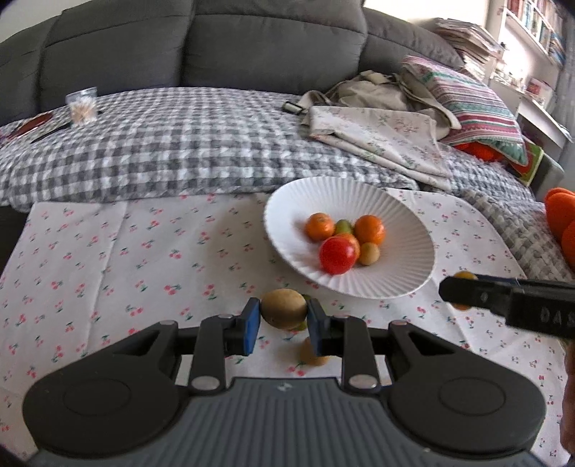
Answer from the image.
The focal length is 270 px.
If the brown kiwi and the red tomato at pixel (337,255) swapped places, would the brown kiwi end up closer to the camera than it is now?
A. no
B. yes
A
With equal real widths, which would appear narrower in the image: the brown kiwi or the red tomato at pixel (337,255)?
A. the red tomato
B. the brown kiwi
A
